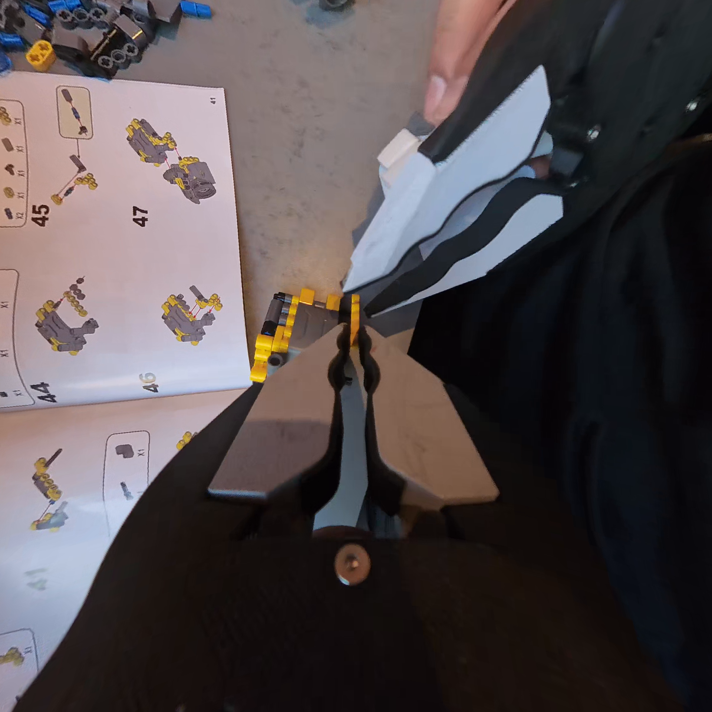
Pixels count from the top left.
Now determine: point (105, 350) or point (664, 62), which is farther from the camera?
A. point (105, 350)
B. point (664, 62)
A. point (105, 350)

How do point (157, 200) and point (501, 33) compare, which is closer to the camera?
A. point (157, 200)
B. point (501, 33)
B. point (501, 33)

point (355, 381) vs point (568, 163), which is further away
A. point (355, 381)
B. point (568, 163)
A. point (355, 381)

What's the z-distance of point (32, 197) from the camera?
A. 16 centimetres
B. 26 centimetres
A. 16 centimetres

